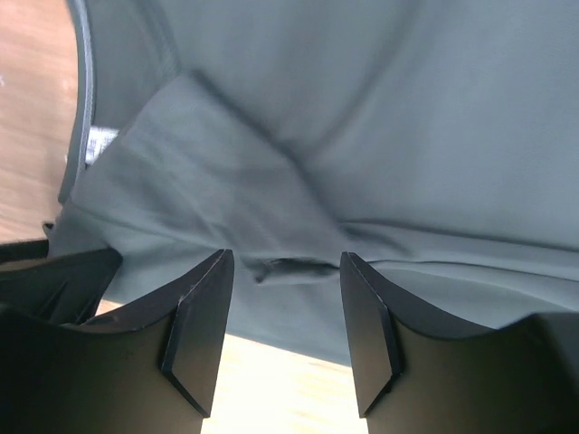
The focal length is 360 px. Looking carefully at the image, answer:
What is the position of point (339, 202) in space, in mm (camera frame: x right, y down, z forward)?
(28, -8, 206)

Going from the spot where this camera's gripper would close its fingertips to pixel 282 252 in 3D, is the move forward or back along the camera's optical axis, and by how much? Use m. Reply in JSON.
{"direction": "forward", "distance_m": 0.071}

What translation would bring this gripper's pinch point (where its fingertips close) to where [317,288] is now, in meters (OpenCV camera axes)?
(0.020, 0.028, 0.076)

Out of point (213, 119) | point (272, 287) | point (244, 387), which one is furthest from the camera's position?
point (244, 387)

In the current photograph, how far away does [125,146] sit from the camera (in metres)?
0.212

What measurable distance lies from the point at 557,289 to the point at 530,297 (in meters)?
0.015

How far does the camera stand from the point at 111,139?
0.697 feet

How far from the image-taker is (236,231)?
220 mm

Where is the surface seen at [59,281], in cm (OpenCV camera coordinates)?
(-11.6, 3.3, 17.6)

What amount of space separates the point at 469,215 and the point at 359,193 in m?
0.063

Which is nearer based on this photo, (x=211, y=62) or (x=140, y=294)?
(x=211, y=62)

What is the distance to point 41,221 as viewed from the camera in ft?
0.771

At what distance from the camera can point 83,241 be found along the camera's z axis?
0.706 feet

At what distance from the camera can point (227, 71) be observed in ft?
0.634

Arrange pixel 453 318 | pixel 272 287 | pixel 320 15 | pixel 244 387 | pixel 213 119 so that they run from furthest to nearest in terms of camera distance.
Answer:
1. pixel 244 387
2. pixel 272 287
3. pixel 213 119
4. pixel 320 15
5. pixel 453 318

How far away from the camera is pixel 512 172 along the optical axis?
19.0 cm

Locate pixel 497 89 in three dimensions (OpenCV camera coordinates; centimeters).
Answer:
(10.5, -6.5, 17.9)

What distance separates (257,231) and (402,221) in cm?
8.6

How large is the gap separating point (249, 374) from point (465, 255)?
166 millimetres

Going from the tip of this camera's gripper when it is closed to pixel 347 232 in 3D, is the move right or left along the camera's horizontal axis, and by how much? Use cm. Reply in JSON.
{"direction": "right", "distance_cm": 3.7}

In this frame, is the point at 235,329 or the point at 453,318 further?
the point at 235,329

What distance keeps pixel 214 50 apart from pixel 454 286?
0.635 ft

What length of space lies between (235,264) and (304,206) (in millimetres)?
59

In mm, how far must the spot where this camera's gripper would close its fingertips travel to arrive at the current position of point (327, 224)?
68

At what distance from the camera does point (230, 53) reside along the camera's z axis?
190 millimetres

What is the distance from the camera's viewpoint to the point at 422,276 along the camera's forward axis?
213mm
